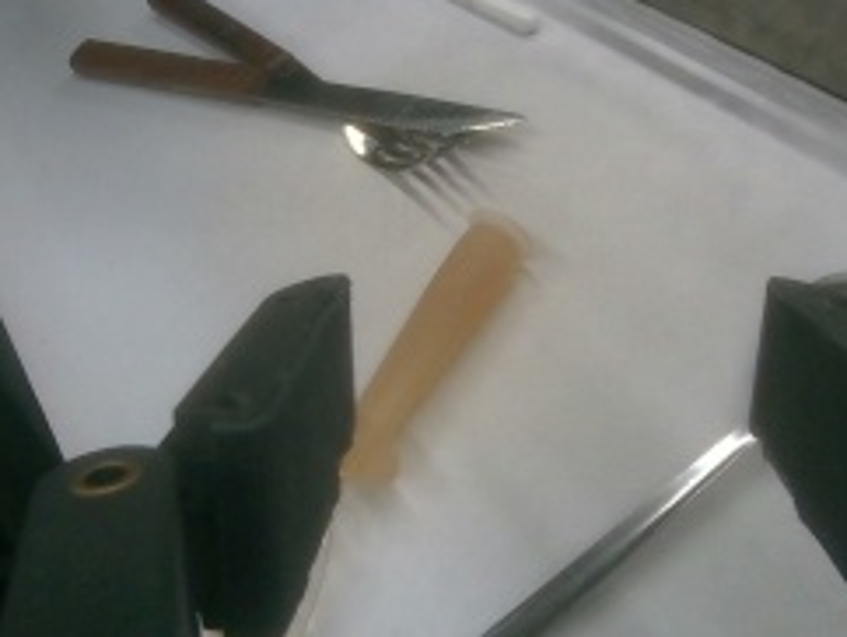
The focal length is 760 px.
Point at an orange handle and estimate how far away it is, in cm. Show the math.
Location: (467, 285)
Opposite edges: (349, 476), (509, 221)
Size in the image = √((509 - 349)² + (476 - 221)²) = 301 px
True size ≈ 8.1 cm
Depth = focal length × true size / size in the image = 760 × 8.1 / 301 = 20.5 cm
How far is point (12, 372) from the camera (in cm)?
30.6
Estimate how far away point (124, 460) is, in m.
0.069
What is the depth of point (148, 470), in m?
0.067
